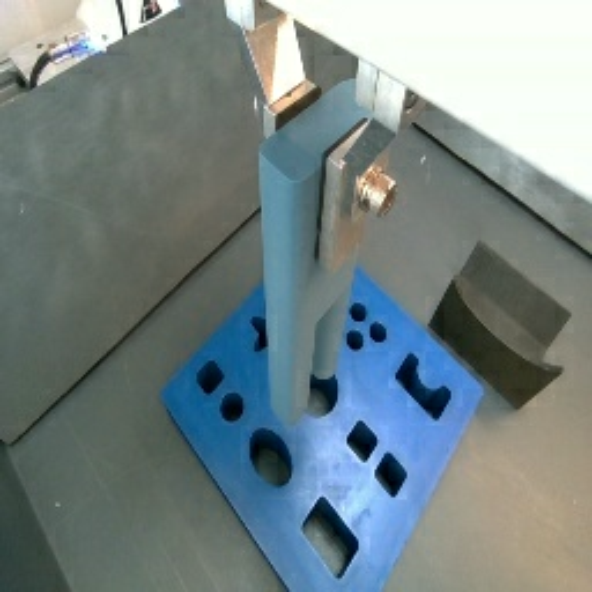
the holed block near x=324, y=435 distance to camera:
13.3 in
point x=121, y=70 depth estimate:
15.4 in
more distant: point x=526, y=320 or point x=334, y=98:
point x=526, y=320
distance from camera to point x=77, y=350:
15.6 in
range to point x=63, y=156:
14.5 in
point x=361, y=435 distance from lens:
14.1 in
